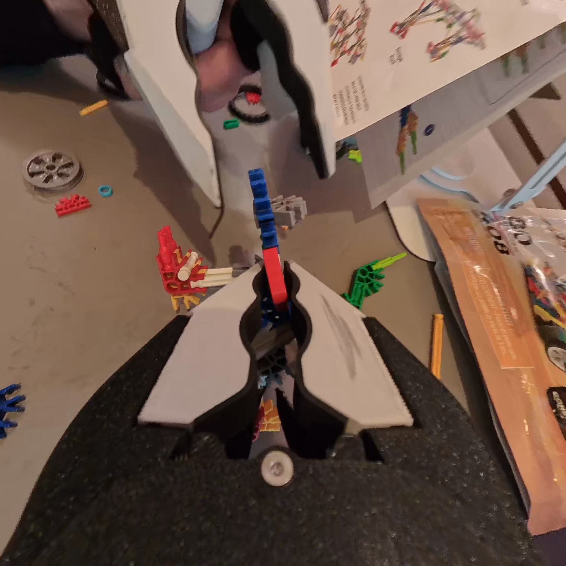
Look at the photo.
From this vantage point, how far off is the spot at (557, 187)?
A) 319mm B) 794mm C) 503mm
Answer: A) 319mm
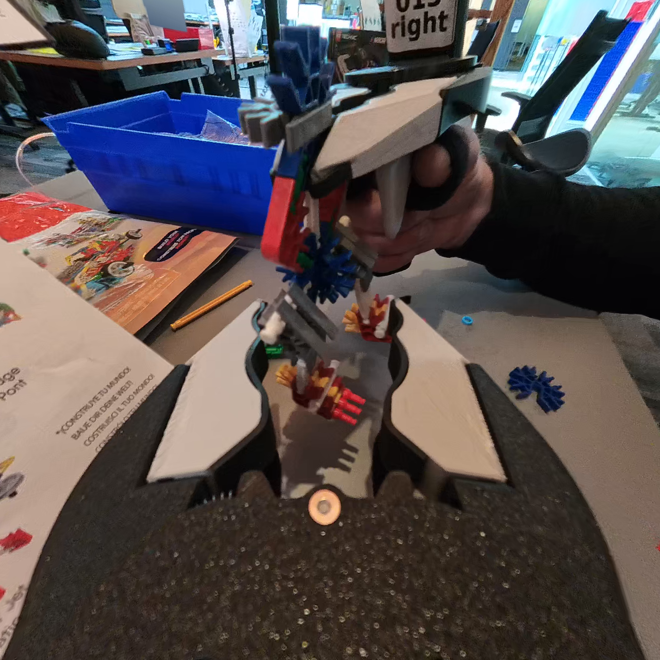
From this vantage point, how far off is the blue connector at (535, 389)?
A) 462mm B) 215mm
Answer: B) 215mm
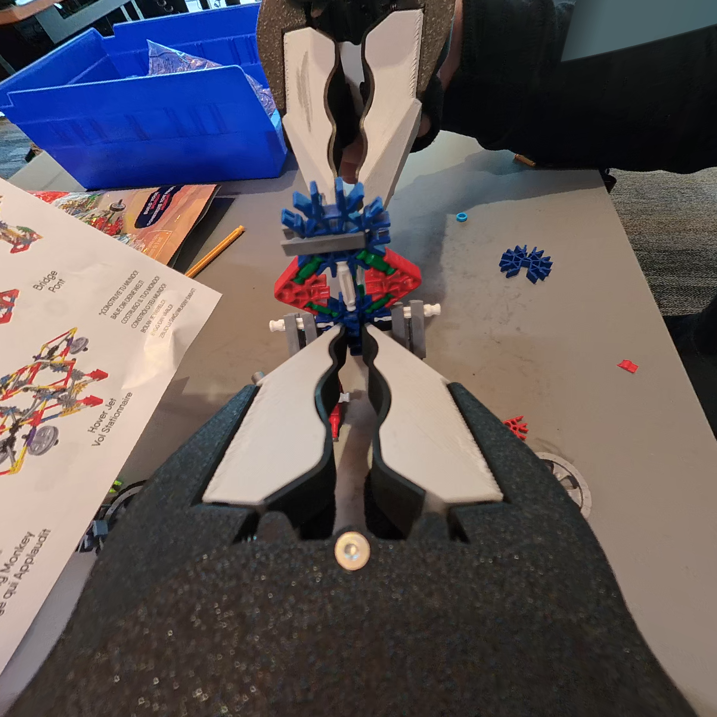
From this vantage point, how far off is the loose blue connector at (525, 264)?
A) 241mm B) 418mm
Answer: A) 241mm
